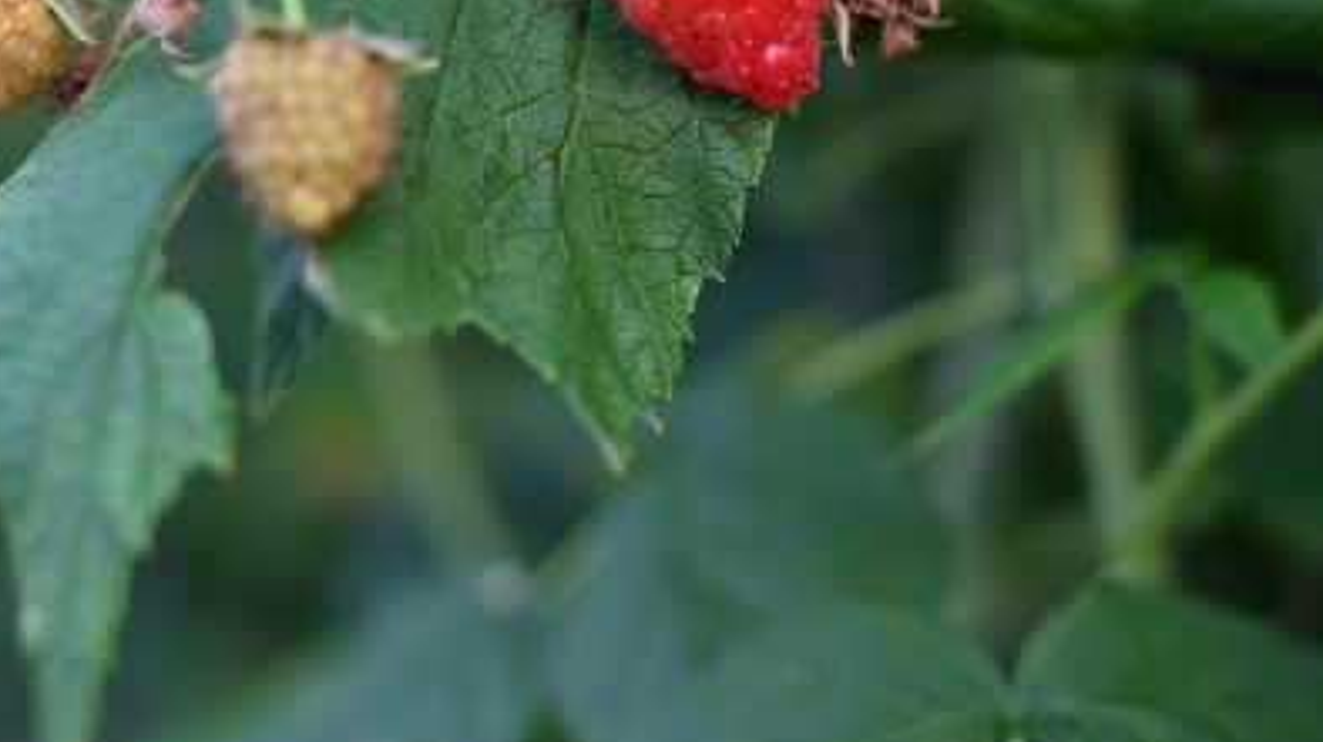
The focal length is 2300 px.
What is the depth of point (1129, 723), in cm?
21.7
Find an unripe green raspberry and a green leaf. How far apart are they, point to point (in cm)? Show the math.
Unripe green raspberry: at (307, 122), depth: about 16.2 cm
Green leaf: at (82, 381), depth: about 16.5 cm
Offset in the image plane: about 2.5 cm
Depth offset = 16.5 - 16.2 = 0.3 cm
Total distance = sqrt(offset in the image plane^2 + depth offset^2) = sqrt(2.5^2 + 0.3^2) = 2.5 cm
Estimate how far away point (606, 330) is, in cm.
17.9
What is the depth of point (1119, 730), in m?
0.216
